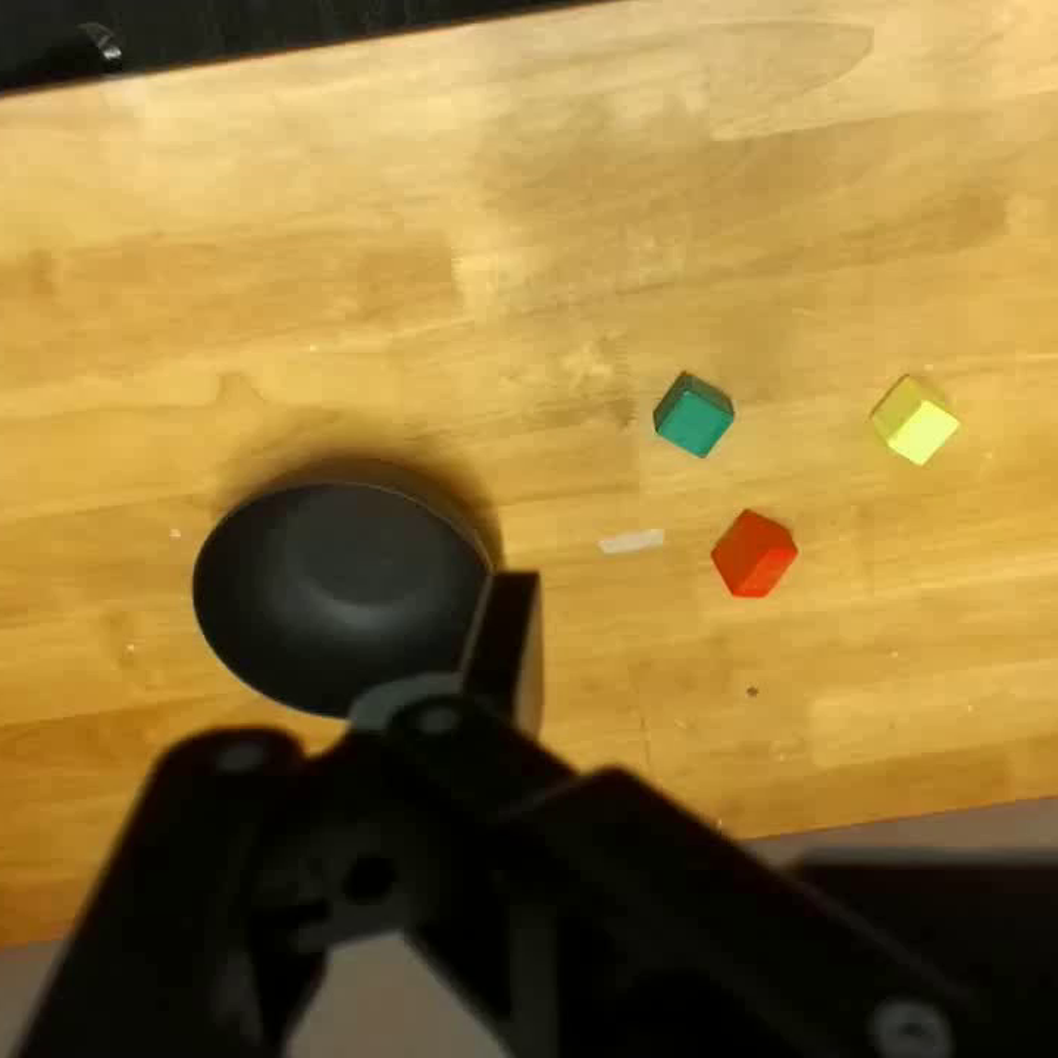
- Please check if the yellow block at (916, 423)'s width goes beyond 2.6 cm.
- Yes.
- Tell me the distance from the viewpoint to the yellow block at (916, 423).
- Depth: 61.8 cm.
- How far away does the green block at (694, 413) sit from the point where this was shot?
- Close to 60.7 cm.
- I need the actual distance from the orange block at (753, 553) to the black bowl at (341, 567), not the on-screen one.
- I get 25.5 cm.
